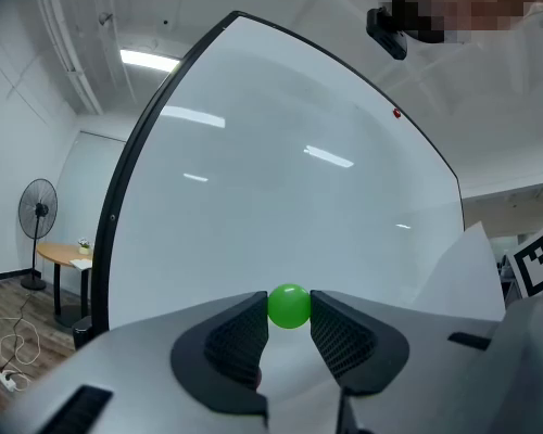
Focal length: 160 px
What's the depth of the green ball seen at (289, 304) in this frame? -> About 99 millimetres
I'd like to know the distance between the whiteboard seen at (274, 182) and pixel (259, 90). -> About 139 millimetres
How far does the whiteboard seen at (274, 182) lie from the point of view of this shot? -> About 185 millimetres
